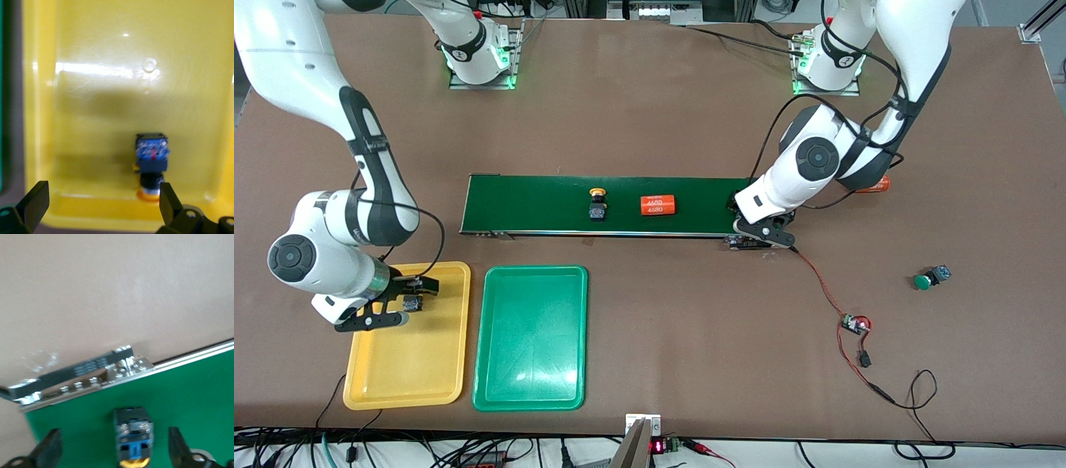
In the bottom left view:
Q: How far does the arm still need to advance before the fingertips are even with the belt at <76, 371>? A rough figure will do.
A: Approximately 3 centimeters
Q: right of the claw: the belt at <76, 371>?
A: No
